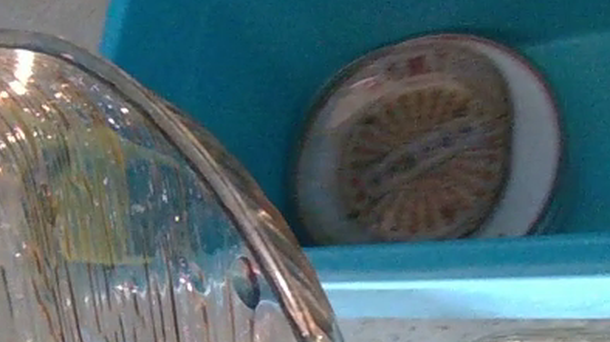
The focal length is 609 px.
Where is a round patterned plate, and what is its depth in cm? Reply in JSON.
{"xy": [424, 157], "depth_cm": 37.9}
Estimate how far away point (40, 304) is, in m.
0.15
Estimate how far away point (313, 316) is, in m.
0.08
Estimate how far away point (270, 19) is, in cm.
37.5
